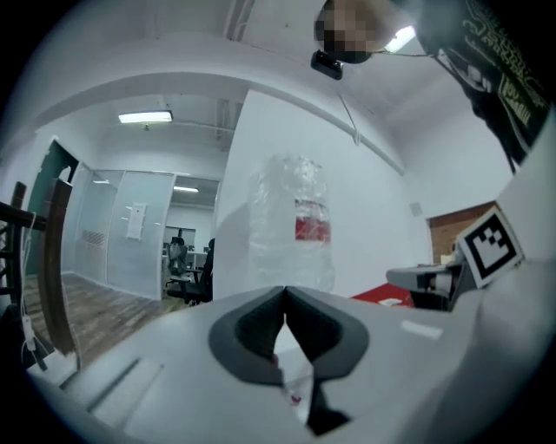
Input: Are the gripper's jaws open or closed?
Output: Closed at the tips
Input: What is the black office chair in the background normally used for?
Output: Sitting on
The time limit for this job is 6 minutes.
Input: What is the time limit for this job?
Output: 6 minutes
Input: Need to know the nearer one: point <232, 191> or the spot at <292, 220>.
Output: The spot at <292, 220> is in front.
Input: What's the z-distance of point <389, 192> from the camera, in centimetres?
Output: The depth is 111.1 cm.
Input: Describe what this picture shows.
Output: A fisheye view from a gripper shows dark jaws over a pale surface, with a clear plastic-wrapped object against a white wall, a person at the upper right, and an office area with glass partitions on the left.
